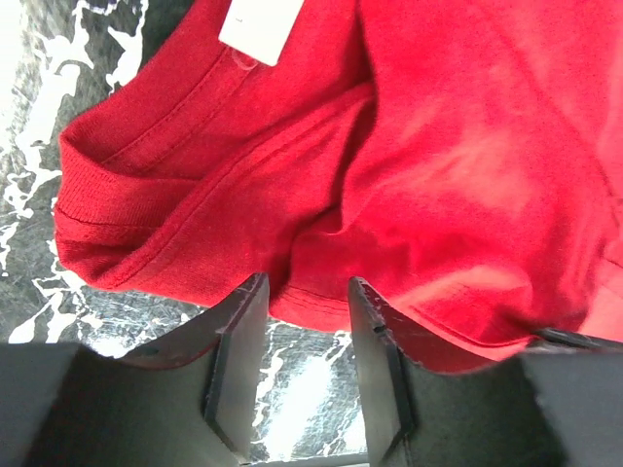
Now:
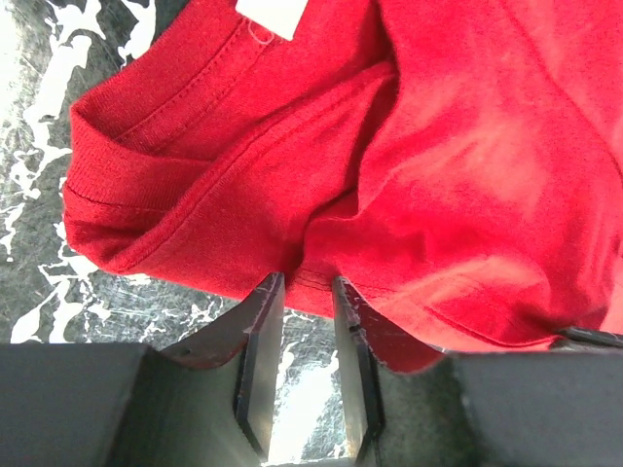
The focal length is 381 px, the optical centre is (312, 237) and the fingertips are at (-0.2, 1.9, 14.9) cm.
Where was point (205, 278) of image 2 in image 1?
[193, 292]
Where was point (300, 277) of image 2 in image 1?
[287, 293]
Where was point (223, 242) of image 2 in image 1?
[210, 258]
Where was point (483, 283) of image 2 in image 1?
[467, 285]
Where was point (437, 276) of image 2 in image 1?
[421, 286]
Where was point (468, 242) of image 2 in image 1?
[453, 251]
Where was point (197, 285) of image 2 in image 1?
[184, 298]
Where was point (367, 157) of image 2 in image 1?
[350, 174]
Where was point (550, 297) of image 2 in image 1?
[532, 299]
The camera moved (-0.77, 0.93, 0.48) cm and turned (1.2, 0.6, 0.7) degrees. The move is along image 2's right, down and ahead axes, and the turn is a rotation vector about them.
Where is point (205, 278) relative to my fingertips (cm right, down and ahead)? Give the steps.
In image 1: (193, 292)
Lens distortion: small
Without the rotation = (193, 292) rotated by (-1.2, -0.6, -0.7) degrees = (189, 302)
Disparity in y = 302 - 278 = 24 px
Pixels from centre = 302 - 237 = 65 px
Depth = (focal length * move down - pixels from centre * move ahead) / disparity = (381 * 0.93 - 65 * 0.48) / 24 = (354.33 - 31.2) / 24 = 323.13 / 24 = 13.5 cm
Right of the camera = (x - centre x) * depth / focal length = (205 - 312) * 13.5 / 381 = -3.8 cm
Down from the camera = (y - centre y) * depth / focal length = (278 - 237) * 13.5 / 381 = 1.5 cm
Offset = (right, down, depth) - fingertips = (-3.8, 1.5, 13.5) - (-0.2, 1.9, 14.9) = (-3.6, -0.4, -1.4) cm
Would the fingertips close on that exact spot? maybe
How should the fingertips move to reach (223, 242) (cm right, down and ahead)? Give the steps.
In image 1: (210, 258)
Lens distortion: small
Without the rotation = (210, 258) rotated by (-1.2, -0.6, -0.7) degrees = (206, 267)
Disparity in y = 267 - 242 = 25 px
Pixels from centre = 267 - 237 = 30 px
Depth = (focal length * move down - pixels from centre * move ahead) / disparity = (381 * 0.93 - 30 * 0.48) / 25 = (354.33 - 14.4) / 25 = 339.93 / 25 = 13.6 cm
Right of the camera = (x - centre x) * depth / focal length = (223 - 312) * 13.6 / 381 = -3.2 cm
Down from the camera = (y - centre y) * depth / focal length = (242 - 237) * 13.6 / 381 = 0.2 cm
Offset = (right, down, depth) - fingertips = (-3.2, 0.2, 13.6) - (-0.2, 1.9, 14.9) = (-3.0, -1.7, -1.3) cm
Would the fingertips close on that exact spot? no
